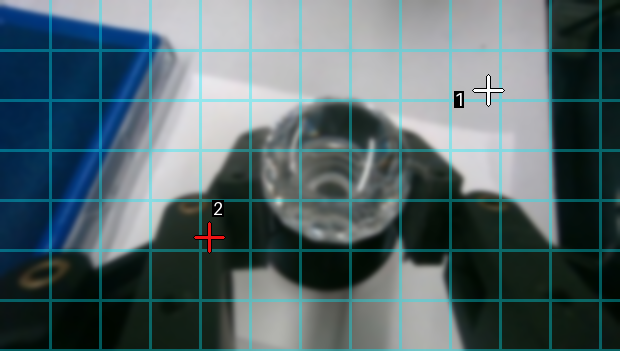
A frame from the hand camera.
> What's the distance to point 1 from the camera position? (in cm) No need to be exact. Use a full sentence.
From where the picture was taken, point 1 is about 15 cm away.
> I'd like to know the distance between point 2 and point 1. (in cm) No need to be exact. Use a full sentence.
Point 2 and point 1 are 15 cm apart.
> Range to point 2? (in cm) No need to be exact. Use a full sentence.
The image puts point 2 at a depth of 7 cm.
